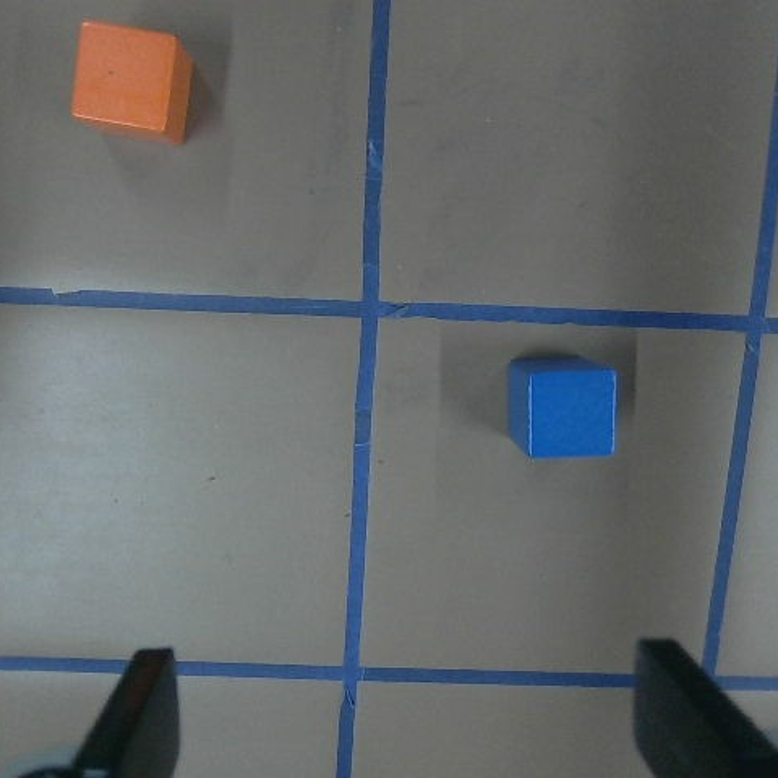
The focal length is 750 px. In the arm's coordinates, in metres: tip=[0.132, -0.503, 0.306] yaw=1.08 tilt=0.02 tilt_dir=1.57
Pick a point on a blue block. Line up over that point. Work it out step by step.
Blue block: at (563, 396)
Going straight down, the gripper lands at: (357, 432)
Gap right in the picture ≈ 0.112 m
Gap up in the picture ≈ 0.027 m
Picture right, in the arm's axes = (cos(yaw), sin(yaw)) = (cos(1.08), sin(1.08)) = (0.471, 0.882)
Picture up, in the arm's axes = (-sin(yaw), cos(yaw)) = (-0.882, 0.471)
Move = gap right · picture right + gap up · picture up = 0.112 · (0.471, 0.882) + 0.027 · (-0.882, 0.471) = (0.029, 0.112) m
New position = tip + move = (0.132, -0.503) + (0.029, 0.112) = (0.161, -0.391) m
Length of the move = √(0.029² + 0.112²) = 0.116 m
Lined up already (within 0.02 m)? 0.116 ≥ 0.02, so no
